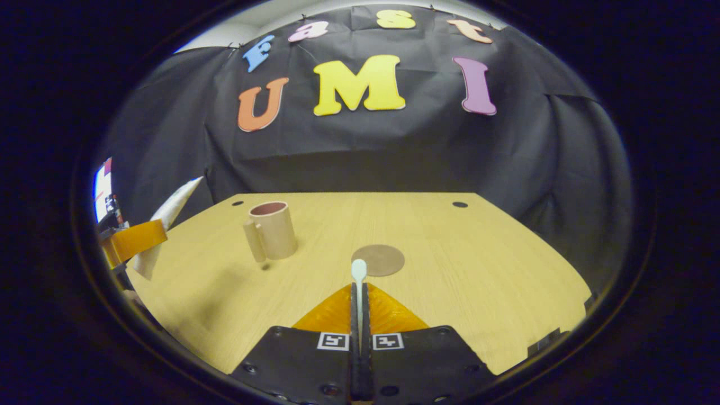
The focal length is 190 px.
cup (x, y): [273, 229]
pixel of the wooden desktop: [478, 265]
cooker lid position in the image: Not in frame
camera-to-spot at pixel [355, 246] distance: 14.6 inches
round brown coaster pixel: [381, 260]
the spot at pixel [216, 229] z-depth: 16.8 inches
